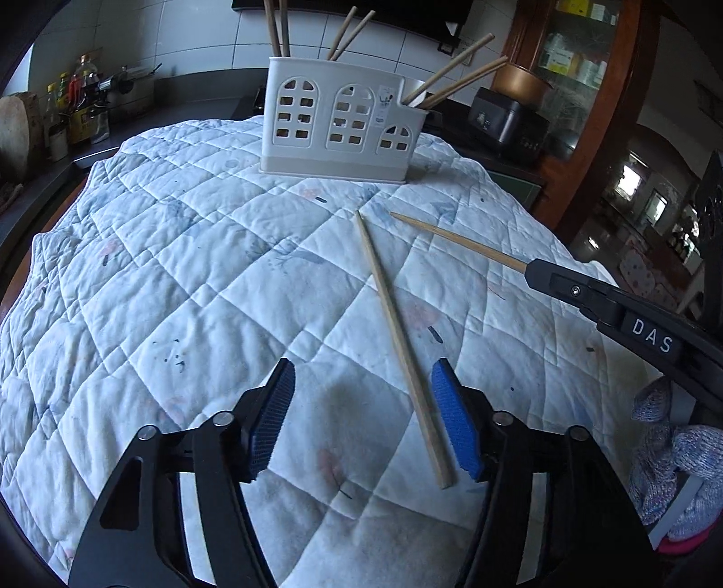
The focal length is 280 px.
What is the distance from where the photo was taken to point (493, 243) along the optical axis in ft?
0.989

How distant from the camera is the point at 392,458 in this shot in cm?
12.3

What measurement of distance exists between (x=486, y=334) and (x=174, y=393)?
0.693 feet

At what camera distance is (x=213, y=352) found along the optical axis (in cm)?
13.9

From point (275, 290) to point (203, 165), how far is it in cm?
24.9

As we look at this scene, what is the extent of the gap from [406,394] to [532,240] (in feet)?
1.014

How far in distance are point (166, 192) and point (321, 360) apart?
10.19 inches

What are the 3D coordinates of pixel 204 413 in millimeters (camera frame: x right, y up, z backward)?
(-82, -62, -116)

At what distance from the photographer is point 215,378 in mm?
129

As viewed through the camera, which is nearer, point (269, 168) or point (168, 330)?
point (168, 330)

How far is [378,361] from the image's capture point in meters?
0.162

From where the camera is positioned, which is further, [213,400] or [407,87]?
[407,87]

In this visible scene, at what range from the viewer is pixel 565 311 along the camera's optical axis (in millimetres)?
246

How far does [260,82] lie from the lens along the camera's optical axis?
0.766 m

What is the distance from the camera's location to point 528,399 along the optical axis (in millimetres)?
162

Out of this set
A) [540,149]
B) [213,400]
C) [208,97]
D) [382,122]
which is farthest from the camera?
[540,149]

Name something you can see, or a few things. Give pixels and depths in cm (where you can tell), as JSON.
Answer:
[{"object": "quilted cloth", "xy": [180, 271], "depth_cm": 17.2}, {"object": "knitted sleeve", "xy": [668, 452]}, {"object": "wooden cabinet", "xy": [601, 113]}, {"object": "black appliance", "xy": [505, 121], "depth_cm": 76.5}, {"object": "white utensil holder", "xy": [339, 121], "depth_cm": 26.9}]

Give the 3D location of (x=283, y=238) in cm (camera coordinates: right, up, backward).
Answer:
(-6.7, 4.5, -22.0)
